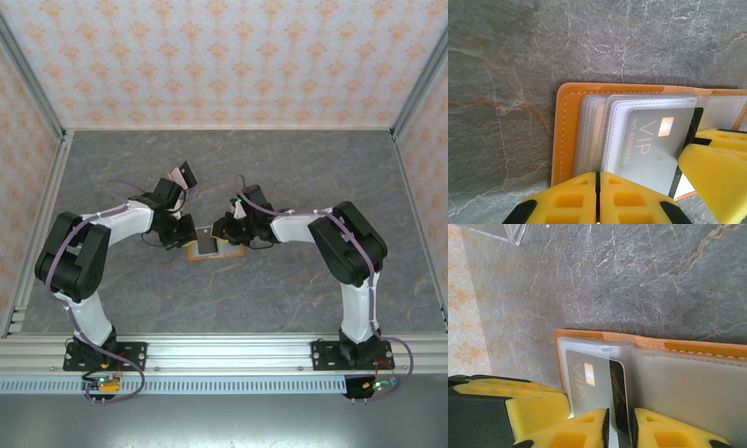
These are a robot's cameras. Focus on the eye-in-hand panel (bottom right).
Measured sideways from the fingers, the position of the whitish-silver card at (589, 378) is 17 mm left.
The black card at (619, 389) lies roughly 14 mm from the fingertips.
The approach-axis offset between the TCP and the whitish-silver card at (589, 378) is 20 mm.
